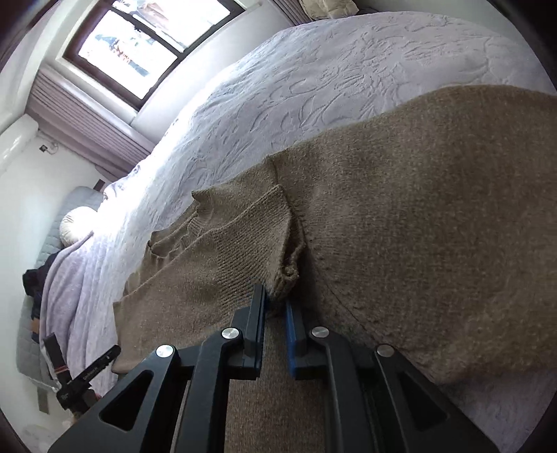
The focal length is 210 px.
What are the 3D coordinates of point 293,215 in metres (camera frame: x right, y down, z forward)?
(0.012, -0.014, 0.130)

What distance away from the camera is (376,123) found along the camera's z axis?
0.354 ft

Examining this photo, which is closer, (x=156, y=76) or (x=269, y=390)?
(x=269, y=390)

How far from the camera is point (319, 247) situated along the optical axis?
0.109m

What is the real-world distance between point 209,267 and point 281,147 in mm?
120

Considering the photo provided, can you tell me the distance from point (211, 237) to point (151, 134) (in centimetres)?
205.2

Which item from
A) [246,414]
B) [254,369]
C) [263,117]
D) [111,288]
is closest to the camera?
[254,369]

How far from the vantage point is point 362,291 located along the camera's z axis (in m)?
0.087

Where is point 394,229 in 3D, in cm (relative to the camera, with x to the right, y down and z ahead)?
(5.4, -0.4, 8.4)

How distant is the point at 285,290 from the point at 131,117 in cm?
223.6

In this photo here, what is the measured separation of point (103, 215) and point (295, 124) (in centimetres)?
148.7

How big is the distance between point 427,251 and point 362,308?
38mm

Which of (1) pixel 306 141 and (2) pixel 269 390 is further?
(1) pixel 306 141

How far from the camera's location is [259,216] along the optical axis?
0.486 ft

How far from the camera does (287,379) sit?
8.7 cm

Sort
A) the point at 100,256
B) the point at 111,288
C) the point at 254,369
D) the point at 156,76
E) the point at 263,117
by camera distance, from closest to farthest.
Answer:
1. the point at 254,369
2. the point at 263,117
3. the point at 111,288
4. the point at 100,256
5. the point at 156,76

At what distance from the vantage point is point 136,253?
383 mm

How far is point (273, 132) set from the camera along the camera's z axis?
0.662 feet

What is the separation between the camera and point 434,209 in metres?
0.073

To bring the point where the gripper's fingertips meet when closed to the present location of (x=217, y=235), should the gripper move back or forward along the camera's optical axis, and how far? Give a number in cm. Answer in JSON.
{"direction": "forward", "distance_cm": 4.2}

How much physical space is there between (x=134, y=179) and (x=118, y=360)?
1219 mm

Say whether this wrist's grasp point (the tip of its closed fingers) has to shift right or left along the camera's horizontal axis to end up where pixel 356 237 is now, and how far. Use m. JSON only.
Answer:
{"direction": "right", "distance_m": 0.038}

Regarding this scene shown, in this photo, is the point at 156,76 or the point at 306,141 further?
the point at 156,76

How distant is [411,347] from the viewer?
2.41 inches

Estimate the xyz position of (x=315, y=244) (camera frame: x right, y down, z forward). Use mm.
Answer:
(23, 3, 111)

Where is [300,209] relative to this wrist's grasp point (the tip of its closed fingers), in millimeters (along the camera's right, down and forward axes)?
(16, -54, 1)

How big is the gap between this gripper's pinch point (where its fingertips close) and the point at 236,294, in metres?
0.026
